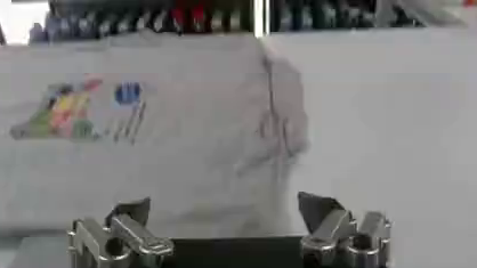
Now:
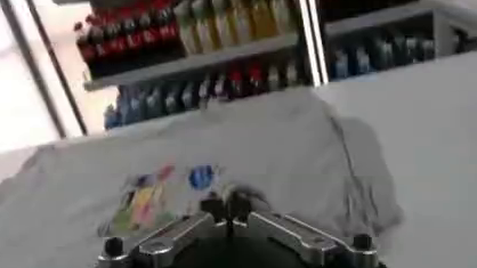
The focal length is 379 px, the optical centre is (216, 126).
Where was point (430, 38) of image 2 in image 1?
[372, 11]
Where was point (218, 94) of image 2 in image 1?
[157, 29]
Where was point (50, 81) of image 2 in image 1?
out of view
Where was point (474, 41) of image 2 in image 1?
[410, 21]
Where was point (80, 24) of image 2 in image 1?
out of view
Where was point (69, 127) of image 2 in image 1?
out of view
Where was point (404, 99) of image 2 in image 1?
[331, 63]
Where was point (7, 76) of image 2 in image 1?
out of view
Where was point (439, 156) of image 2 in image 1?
[350, 122]
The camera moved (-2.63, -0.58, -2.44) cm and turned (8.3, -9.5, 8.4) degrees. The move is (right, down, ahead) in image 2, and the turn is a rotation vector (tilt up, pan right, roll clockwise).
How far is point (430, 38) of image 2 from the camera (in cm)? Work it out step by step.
Match in image 1: (372, 11)
Lens distortion: small
With the camera's turn undone = (372, 11) rotated by (-8.3, 9.5, -8.4) degrees = (428, 35)
Shift in y = 35 - 38 = -3 px, too small to triangulate
Depth ≈ 134.1 cm
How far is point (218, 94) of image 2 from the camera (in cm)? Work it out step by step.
Match in image 1: (157, 29)
Lens distortion: small
With the camera's turn undone = (157, 29) rotated by (-8.3, 9.5, -8.4) degrees = (212, 91)
Shift in x = 212 - 218 = -6 px, too small to triangulate
Depth ≈ 149.3 cm
